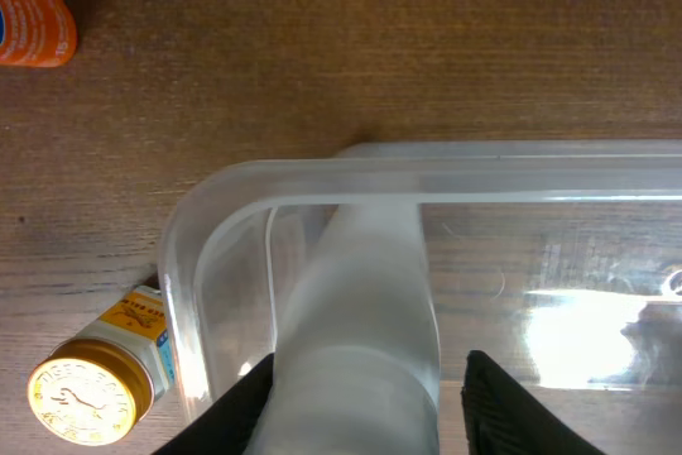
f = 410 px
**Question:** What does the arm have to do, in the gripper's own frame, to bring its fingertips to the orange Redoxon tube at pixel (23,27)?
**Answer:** 11.3 cm to the left; 7.3 cm up; 7.3 cm forward

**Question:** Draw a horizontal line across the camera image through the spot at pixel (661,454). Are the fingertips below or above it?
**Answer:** Above

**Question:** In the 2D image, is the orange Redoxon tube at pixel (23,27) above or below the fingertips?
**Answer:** Above

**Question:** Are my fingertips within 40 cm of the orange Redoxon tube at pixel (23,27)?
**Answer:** Yep

